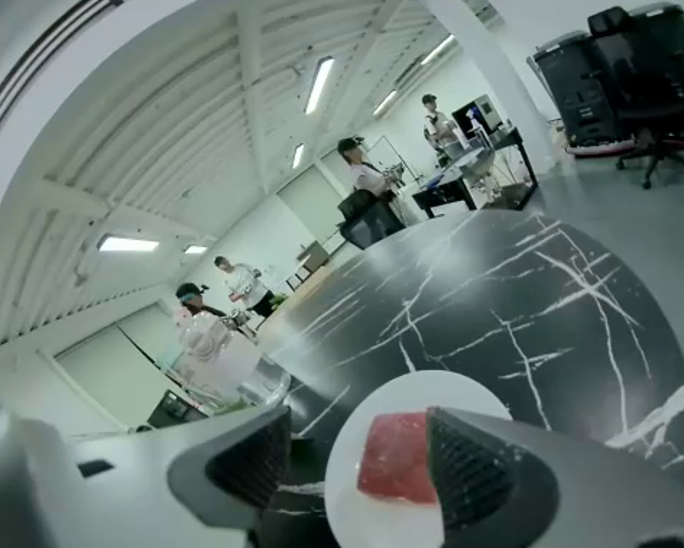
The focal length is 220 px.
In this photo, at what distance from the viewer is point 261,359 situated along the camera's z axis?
0.315 m

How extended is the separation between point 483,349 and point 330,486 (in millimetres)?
176

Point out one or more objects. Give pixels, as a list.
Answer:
- small white plate [388,540]

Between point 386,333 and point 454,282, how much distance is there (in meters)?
0.108

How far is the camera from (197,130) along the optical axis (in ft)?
7.360

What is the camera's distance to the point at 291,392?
309mm

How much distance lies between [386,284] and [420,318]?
0.446 ft

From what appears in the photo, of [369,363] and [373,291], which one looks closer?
[369,363]

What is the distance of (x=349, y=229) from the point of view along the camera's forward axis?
6.034 ft

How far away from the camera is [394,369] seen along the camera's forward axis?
0.696ft

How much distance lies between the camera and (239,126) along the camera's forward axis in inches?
113.22

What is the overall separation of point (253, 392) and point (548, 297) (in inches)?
15.19

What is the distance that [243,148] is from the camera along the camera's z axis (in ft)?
11.326

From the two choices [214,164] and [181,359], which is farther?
[214,164]

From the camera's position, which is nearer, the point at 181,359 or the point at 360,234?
the point at 181,359

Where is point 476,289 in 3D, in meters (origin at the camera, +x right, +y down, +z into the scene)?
(0.150, 0.015, 0.220)

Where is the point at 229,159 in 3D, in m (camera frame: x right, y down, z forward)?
(-1.916, -1.992, 3.373)

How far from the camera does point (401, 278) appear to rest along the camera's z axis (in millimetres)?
361
